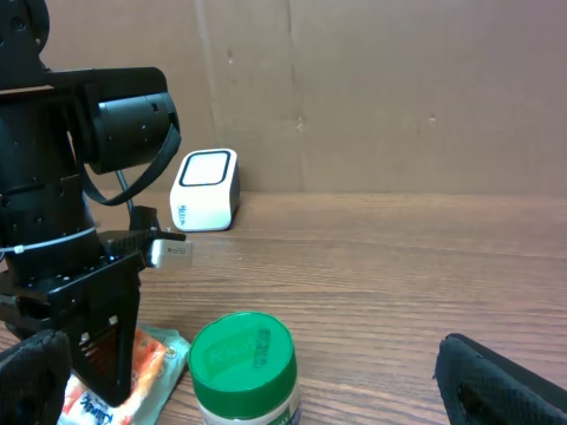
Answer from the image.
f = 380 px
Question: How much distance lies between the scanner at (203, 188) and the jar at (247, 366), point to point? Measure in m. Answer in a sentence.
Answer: Measured point to point, the scanner at (203, 188) and the jar at (247, 366) are 0.357 meters apart.

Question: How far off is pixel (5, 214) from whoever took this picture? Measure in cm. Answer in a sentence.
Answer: The camera is separated from pixel (5, 214) by 21.1 centimeters.

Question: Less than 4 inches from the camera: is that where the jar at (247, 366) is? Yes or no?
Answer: No.

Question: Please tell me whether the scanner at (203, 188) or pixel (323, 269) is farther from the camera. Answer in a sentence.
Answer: In this photo, of the scanner at (203, 188) and pixel (323, 269), the more distant one is the scanner at (203, 188).

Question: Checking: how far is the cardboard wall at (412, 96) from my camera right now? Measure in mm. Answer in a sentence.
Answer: From the lens, the cardboard wall at (412, 96) is about 547 millimeters away.

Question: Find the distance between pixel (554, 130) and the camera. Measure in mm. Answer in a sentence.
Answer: Looking through the camera, pixel (554, 130) is about 523 millimeters away.

